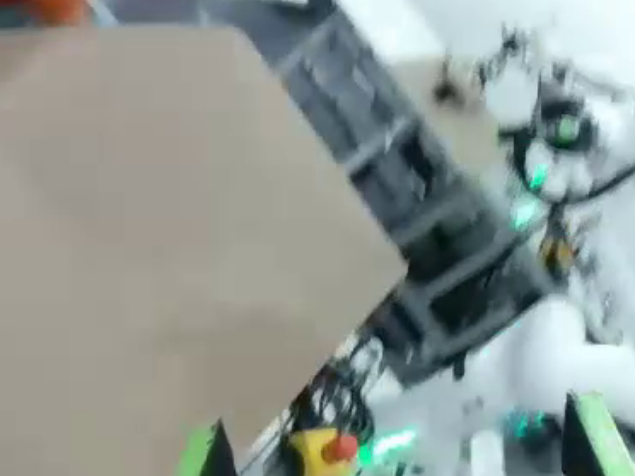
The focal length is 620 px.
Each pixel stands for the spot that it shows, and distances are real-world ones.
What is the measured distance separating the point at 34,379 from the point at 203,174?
421mm

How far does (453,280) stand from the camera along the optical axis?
108.23 inches

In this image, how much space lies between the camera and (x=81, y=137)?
720 mm

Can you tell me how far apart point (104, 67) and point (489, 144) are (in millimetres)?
2393

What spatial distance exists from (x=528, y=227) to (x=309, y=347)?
6.416ft

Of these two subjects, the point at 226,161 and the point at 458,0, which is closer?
the point at 226,161

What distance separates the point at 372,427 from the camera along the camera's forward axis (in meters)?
1.01

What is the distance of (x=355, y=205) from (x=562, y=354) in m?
0.49

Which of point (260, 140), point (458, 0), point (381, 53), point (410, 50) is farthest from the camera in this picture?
point (458, 0)

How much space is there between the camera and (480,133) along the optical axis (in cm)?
290.0

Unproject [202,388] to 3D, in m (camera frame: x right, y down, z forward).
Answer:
(-0.129, 0.166, 0.669)

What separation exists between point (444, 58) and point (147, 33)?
2446 mm

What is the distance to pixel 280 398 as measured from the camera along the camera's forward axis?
29.61 inches

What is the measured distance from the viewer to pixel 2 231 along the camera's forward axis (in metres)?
0.57

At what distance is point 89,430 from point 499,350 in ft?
2.06

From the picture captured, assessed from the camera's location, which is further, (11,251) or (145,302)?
(145,302)

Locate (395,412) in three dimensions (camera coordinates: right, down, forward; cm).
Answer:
(12.9, 29.8, 102.6)

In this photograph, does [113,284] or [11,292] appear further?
[113,284]

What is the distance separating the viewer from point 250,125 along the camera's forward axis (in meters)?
1.03

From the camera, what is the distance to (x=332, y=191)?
113.0 centimetres

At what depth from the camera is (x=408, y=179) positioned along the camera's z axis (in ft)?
14.03

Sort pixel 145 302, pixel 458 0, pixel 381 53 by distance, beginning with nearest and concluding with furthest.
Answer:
pixel 145 302, pixel 381 53, pixel 458 0

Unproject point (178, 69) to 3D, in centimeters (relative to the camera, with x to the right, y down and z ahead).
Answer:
(-22.5, -26.7, 95.1)
